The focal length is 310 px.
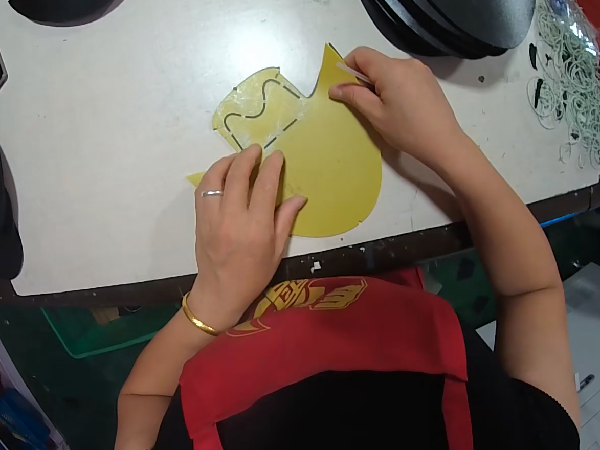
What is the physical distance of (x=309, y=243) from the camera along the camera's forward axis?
329 millimetres

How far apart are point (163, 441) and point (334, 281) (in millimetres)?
211

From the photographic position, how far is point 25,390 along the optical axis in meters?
1.128

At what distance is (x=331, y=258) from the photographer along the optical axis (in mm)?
341

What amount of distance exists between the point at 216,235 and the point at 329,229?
4.75 inches

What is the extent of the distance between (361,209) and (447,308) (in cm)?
14.0

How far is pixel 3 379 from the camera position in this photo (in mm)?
1042

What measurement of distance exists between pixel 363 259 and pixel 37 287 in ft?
1.485

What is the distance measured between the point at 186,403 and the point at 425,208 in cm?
29.4

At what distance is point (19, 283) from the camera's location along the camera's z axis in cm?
33.1

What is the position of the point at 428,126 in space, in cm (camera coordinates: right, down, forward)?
(10.5, -7.7, 22.7)

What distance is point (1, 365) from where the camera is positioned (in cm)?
104.6

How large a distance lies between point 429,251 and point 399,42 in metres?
0.229

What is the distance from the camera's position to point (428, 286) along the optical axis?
466 mm

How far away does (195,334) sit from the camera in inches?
11.12

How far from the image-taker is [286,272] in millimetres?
342

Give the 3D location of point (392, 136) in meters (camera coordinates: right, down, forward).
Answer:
(0.080, -0.072, 0.247)

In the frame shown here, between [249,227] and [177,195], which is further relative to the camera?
[177,195]

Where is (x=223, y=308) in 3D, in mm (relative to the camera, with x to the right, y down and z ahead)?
(-68, 77, 274)
